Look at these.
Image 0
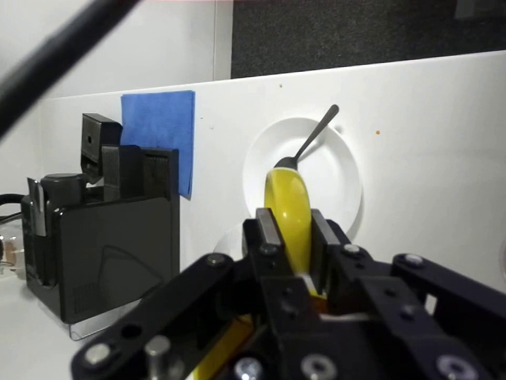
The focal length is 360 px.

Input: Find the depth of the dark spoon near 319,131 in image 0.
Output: 47.0 centimetres
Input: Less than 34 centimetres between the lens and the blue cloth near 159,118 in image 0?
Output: no
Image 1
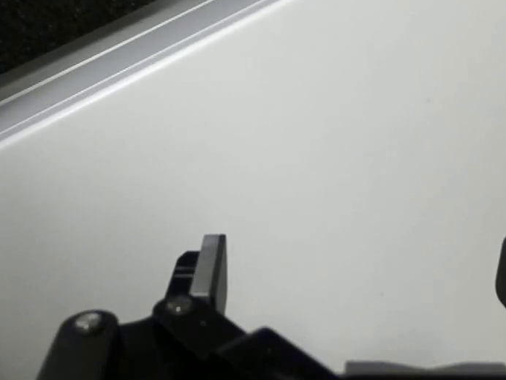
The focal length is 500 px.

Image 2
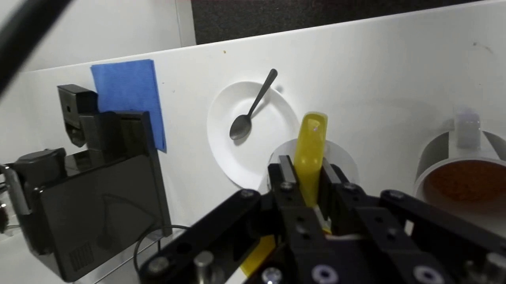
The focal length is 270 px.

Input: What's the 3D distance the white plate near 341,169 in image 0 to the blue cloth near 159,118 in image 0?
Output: 39.6 centimetres
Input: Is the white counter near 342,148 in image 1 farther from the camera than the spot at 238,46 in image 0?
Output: no
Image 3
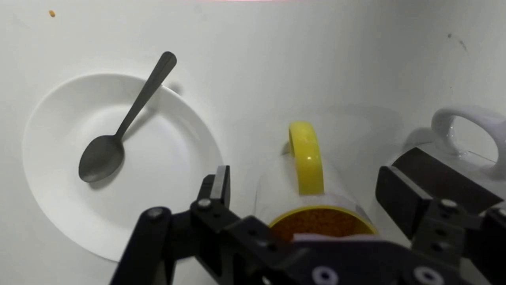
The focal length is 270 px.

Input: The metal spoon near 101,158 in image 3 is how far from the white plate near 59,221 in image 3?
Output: 8.6 centimetres
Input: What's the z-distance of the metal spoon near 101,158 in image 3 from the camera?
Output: 24.0 centimetres
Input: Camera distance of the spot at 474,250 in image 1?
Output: 43.6 centimetres
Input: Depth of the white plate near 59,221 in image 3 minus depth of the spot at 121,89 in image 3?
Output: 3.7 centimetres
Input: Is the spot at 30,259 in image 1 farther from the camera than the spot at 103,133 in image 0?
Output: no
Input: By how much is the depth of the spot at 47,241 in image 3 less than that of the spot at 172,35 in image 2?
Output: 121.6 centimetres
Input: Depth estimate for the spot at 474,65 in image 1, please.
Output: 37.3 centimetres
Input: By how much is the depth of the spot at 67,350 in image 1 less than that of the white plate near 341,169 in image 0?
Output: 37.4 centimetres
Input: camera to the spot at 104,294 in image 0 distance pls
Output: 58.8 centimetres
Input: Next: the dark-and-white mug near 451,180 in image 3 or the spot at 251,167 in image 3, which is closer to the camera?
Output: the dark-and-white mug near 451,180 in image 3
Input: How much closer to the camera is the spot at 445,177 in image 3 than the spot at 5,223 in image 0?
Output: 67.7 centimetres
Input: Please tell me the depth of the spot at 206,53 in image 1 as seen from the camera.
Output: 30.4 centimetres
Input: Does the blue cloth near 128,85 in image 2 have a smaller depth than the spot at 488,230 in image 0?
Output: no
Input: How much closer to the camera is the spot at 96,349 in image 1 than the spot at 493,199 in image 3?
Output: 5.1 centimetres
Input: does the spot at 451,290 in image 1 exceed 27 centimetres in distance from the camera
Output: yes
